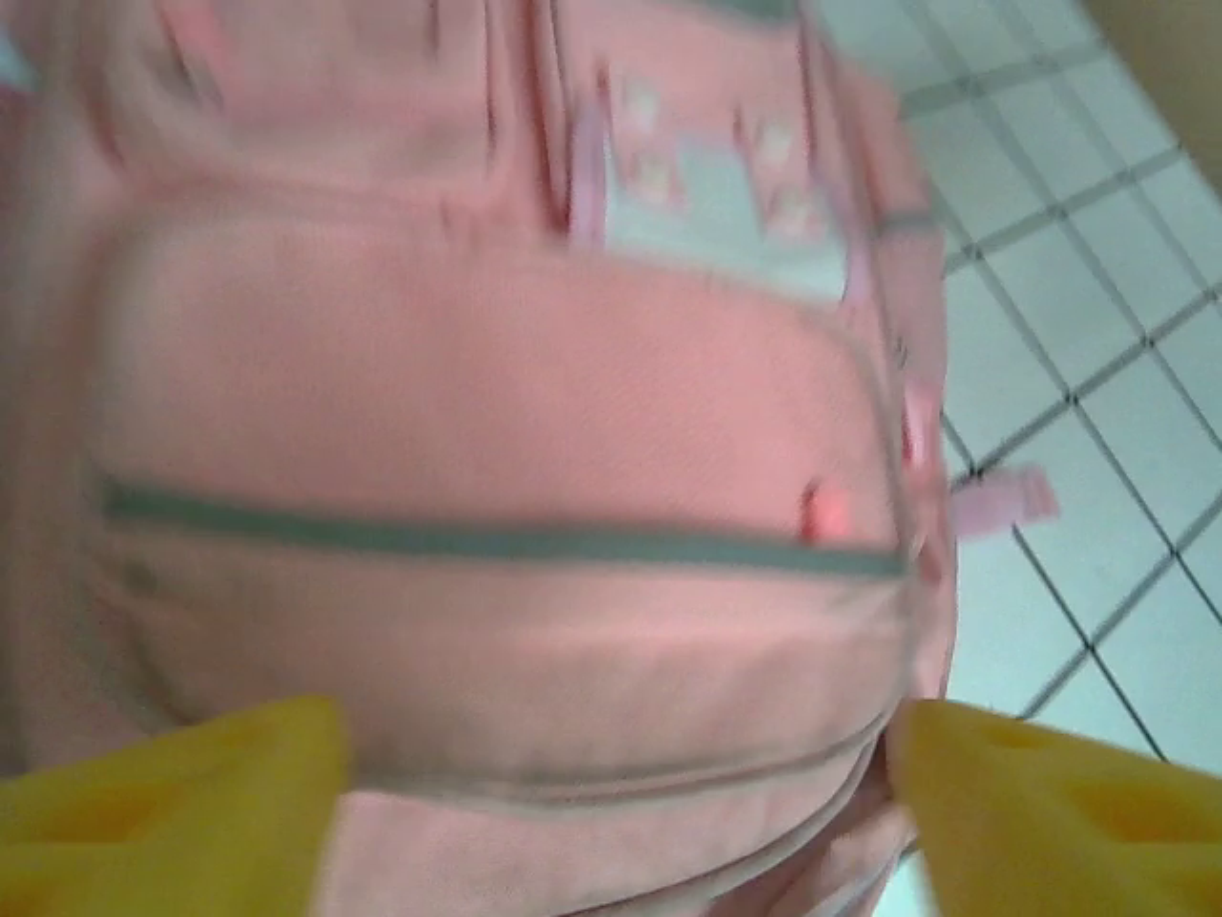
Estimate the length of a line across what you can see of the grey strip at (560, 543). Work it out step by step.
True span ≈ 20.9 cm
Opposite edges: (103, 507), (903, 571)
Span in pixels = √((903 − 103)² + (571 − 507)²) = 803 px
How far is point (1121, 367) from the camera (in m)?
0.452
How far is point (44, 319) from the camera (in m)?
0.171
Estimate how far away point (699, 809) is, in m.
0.184
